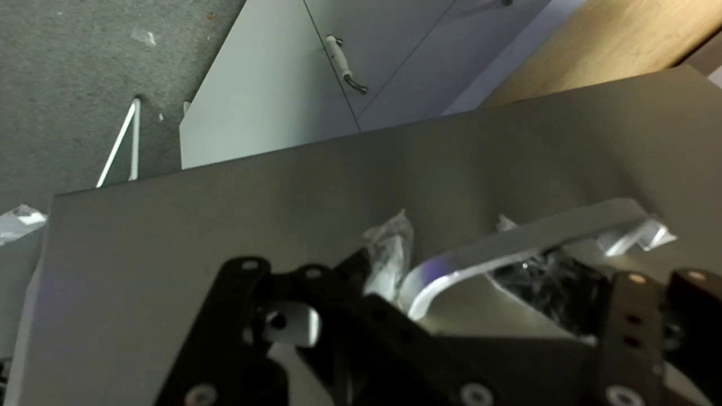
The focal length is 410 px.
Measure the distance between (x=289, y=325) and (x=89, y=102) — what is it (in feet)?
4.652

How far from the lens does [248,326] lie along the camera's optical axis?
0.314 ft

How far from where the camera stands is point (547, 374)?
0.084 m

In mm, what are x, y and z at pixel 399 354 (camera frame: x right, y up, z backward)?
(7, -29, -80)

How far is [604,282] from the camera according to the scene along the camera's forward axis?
0.127m

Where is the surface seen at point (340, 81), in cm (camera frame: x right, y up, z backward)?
(-2.7, 14.3, -48.0)

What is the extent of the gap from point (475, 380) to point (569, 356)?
0.032 m

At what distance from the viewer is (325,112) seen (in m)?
0.496

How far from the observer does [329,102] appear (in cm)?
49.4

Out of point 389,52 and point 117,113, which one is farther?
point 117,113

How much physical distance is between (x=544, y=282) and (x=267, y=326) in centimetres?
10.0

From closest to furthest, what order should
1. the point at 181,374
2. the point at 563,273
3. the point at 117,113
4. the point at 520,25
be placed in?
the point at 181,374
the point at 563,273
the point at 520,25
the point at 117,113

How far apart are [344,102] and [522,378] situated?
1.379ft

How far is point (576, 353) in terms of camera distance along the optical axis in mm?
91

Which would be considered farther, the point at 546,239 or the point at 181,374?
the point at 546,239

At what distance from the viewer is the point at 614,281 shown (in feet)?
0.394

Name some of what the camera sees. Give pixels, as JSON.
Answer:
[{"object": "handle", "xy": [524, 243]}]

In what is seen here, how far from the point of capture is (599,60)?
0.353m
